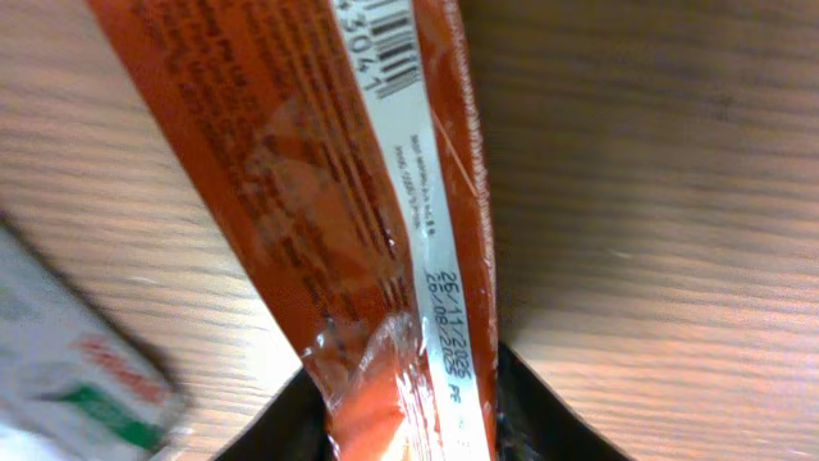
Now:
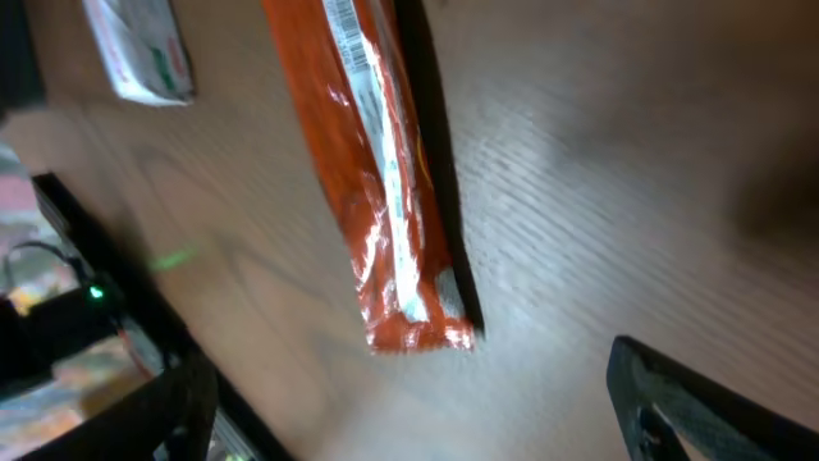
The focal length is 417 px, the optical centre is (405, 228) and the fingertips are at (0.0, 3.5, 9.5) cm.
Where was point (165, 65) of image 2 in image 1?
[118, 410]
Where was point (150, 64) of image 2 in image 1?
[85, 429]
